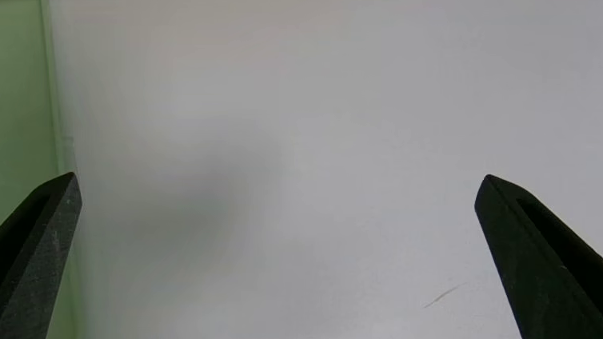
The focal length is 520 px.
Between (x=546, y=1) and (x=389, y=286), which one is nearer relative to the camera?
(x=389, y=286)

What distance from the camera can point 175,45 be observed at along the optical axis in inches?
12.17

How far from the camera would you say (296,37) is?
321 mm

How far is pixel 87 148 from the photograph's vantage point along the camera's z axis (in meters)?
0.288

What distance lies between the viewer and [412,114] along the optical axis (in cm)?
32.0

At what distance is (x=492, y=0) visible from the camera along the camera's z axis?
1.129 feet

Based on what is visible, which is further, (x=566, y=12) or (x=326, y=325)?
(x=566, y=12)

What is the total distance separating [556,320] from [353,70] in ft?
0.804

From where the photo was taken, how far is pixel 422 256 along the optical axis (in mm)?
302

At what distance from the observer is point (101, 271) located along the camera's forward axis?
274 millimetres

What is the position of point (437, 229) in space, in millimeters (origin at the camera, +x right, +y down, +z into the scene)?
(76, 35, 307)

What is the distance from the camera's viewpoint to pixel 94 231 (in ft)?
0.914

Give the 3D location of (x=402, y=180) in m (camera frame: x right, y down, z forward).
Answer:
(0.057, 0.007, 0.310)

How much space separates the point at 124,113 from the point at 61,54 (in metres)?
0.053

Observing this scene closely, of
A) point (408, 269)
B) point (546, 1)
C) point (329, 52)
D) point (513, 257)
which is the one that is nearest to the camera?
point (513, 257)

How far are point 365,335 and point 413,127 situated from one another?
0.124 m

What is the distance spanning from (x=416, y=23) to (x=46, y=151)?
0.232 m

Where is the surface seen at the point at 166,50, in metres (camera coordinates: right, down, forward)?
(-0.081, -0.070, 0.308)

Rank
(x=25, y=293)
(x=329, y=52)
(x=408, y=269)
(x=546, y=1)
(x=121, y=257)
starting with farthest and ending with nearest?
1. (x=546, y=1)
2. (x=329, y=52)
3. (x=408, y=269)
4. (x=121, y=257)
5. (x=25, y=293)

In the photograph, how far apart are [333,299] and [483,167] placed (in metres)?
0.117

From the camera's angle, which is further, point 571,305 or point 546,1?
point 546,1

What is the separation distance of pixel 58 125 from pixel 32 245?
0.222 meters

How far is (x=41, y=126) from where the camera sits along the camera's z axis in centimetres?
28.5
